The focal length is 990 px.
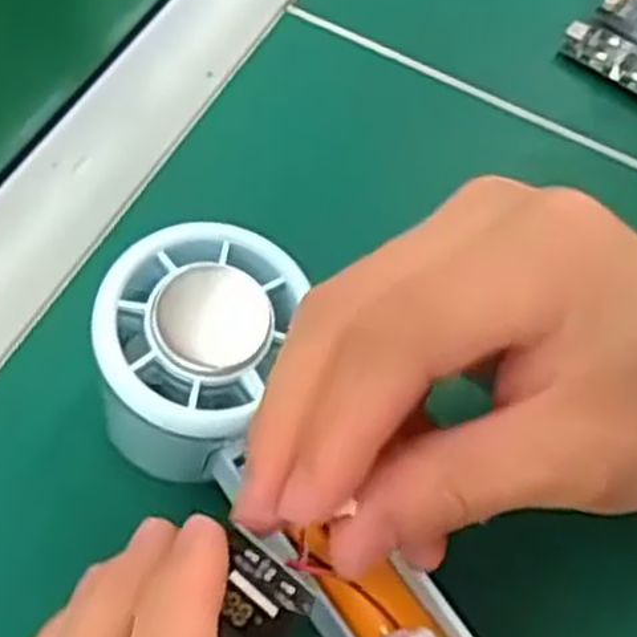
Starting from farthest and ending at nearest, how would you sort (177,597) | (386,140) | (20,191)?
1. (386,140)
2. (20,191)
3. (177,597)

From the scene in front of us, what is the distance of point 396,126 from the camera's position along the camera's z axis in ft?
1.22

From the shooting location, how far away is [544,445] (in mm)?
216

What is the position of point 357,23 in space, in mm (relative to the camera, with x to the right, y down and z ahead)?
(16, -119, 394)

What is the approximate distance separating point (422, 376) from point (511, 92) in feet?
0.71

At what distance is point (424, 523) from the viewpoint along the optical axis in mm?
216

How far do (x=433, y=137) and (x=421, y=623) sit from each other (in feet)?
0.62

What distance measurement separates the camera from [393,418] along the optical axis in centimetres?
20.4

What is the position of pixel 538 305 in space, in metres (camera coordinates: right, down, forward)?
(0.045, -0.003, 0.206)

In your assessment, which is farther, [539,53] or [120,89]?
[539,53]

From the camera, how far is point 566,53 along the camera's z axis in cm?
39.9

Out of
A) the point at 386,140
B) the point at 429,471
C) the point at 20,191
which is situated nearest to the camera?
the point at 429,471

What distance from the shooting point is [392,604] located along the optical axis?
0.25 meters

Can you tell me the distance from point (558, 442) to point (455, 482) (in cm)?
2.3

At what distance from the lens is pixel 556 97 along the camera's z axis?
390 millimetres

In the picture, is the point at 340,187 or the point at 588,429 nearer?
the point at 588,429

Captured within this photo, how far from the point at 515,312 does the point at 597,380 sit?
0.02m

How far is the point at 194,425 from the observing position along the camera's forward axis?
9.39 inches

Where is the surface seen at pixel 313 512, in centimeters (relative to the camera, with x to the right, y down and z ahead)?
(-0.1, 4.0, 20.7)

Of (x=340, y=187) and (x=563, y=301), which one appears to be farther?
(x=340, y=187)

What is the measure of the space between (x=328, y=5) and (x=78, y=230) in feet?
0.47

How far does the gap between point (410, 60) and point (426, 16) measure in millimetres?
23

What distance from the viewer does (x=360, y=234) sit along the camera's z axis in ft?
1.14
